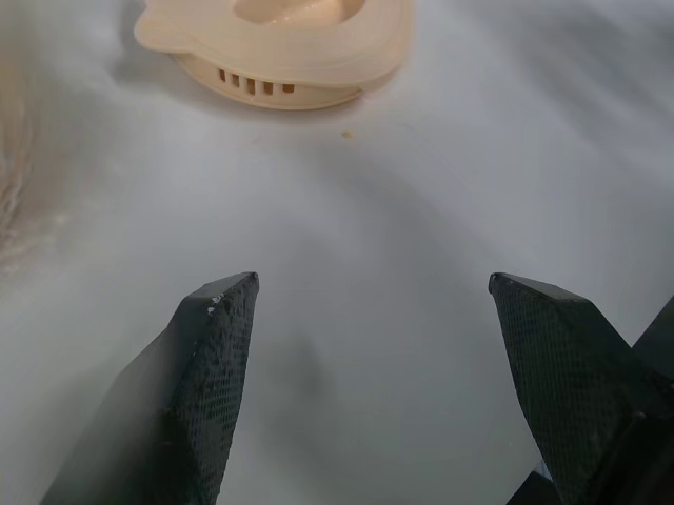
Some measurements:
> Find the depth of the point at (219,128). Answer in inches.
7.4
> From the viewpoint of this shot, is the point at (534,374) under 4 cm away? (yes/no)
No
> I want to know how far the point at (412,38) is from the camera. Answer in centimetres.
23.7
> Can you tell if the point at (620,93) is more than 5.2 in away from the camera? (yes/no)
Yes
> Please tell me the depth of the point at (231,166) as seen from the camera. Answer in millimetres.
178
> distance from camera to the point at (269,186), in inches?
7.0
